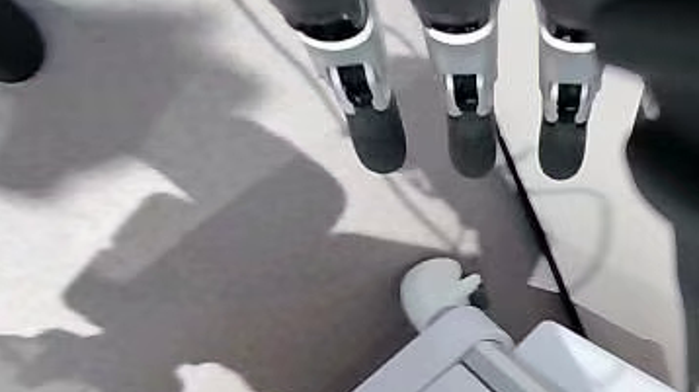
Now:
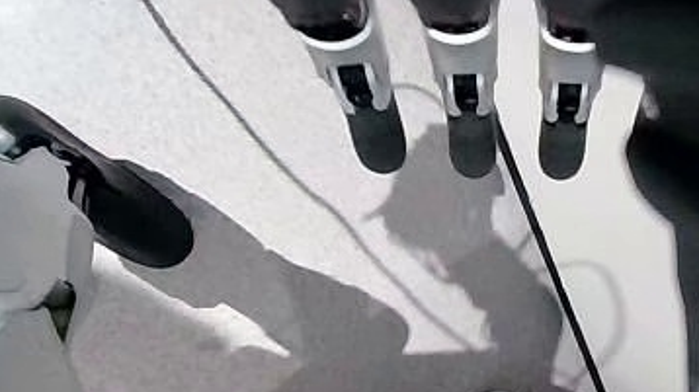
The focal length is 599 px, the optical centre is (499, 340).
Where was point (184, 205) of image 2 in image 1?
[30, 8]
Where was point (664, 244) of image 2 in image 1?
hidden
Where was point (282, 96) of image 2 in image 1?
out of view
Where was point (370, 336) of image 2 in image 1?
[284, 183]
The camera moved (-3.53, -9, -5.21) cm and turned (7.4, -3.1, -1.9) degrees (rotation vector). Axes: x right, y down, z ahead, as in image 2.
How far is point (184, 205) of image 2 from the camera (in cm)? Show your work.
In image 1: (30, 8)
Lens distortion: too large to triangulate
Estimated depth ≈ 62.9 cm
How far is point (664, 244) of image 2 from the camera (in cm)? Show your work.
In image 1: hidden, so can't triangulate
Estimated depth ≈ 60.2 cm
